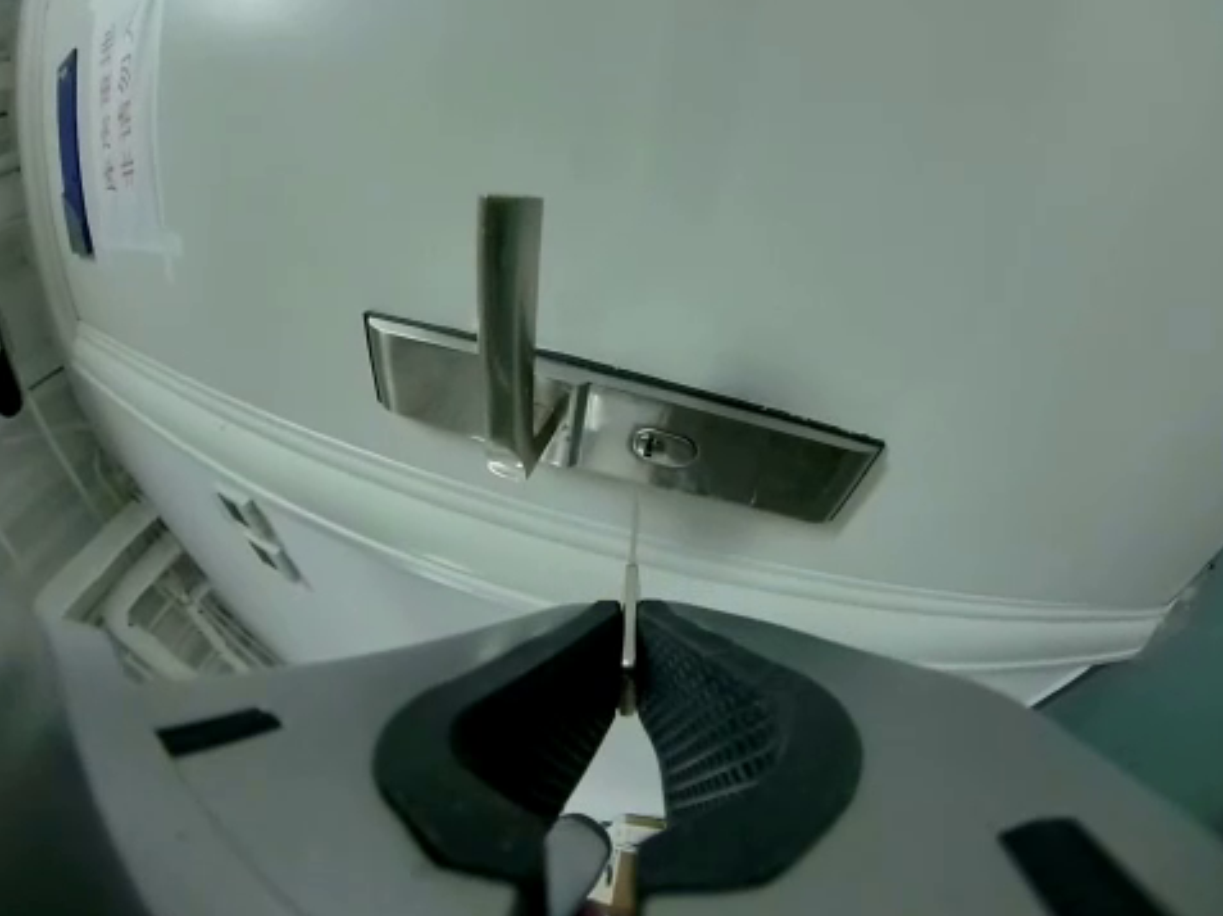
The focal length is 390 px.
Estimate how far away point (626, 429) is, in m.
0.208
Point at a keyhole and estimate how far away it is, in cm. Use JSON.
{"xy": [662, 447], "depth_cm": 21.2}
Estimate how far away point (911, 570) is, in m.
0.250
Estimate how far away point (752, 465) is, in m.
0.209
